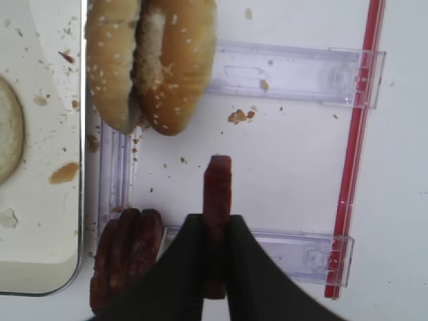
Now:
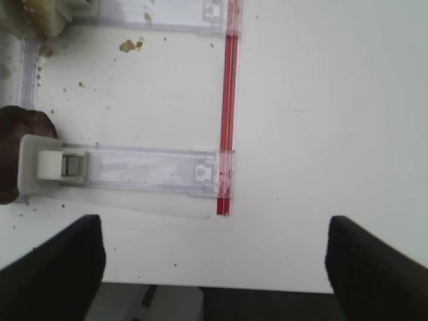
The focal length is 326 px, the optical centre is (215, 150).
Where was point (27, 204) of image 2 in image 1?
hidden
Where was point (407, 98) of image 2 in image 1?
out of view
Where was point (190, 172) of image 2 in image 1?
[300, 256]
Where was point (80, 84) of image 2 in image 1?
[182, 160]
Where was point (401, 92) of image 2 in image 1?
out of view
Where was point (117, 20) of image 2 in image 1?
[227, 88]
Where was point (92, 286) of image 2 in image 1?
on the gripper
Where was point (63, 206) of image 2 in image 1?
hidden
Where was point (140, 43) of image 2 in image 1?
[252, 113]
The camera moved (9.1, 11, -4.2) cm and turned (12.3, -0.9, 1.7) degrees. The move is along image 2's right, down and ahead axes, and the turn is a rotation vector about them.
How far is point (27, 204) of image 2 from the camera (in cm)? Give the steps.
Same point in image 1: hidden, so can't triangulate
Depth ≈ 26.2 cm
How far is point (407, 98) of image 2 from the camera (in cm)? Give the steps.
Same point in image 1: out of view, so can't triangulate
Depth ≈ 27.1 cm
